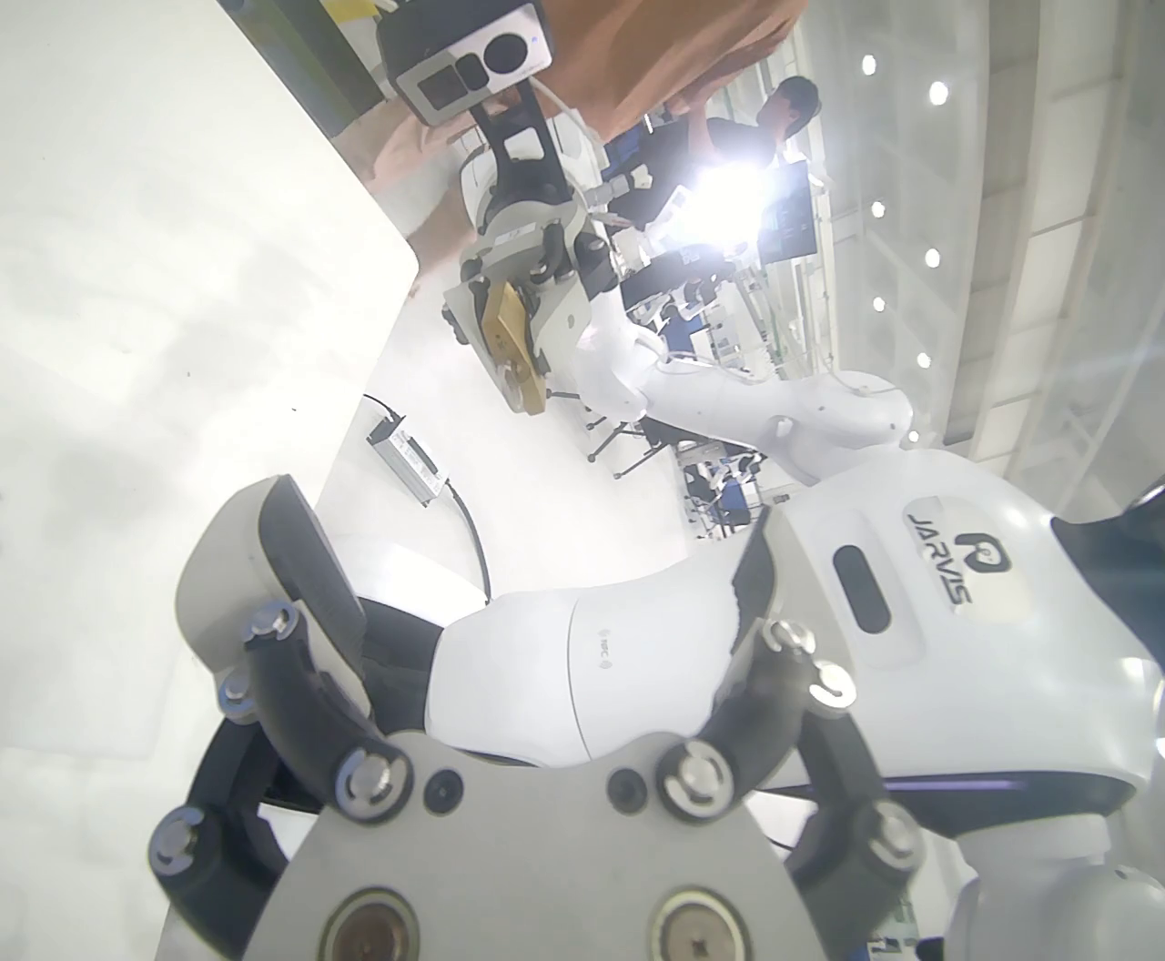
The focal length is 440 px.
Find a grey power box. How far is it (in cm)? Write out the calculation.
Position in the image: (398, 449)
Edges: (378, 423), (439, 491)
Apparent size = sqrt((439 - 378)^2 + (491 - 423)^2) = 91 px
Real size: about 27.6 cm
Depth = focal length * real size / apparent size = 440 * 27.6 / 91 = 133.5 cm
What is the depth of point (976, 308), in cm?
411.6
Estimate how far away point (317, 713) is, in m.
0.066
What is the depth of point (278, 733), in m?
0.062
